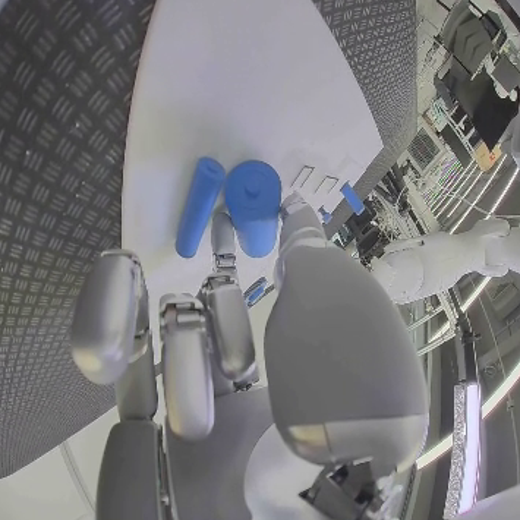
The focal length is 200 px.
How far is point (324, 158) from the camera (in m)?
0.177
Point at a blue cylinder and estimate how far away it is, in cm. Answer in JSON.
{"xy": [207, 180], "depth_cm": 9.0}
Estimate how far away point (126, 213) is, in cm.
8.1
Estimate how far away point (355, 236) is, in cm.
168.2
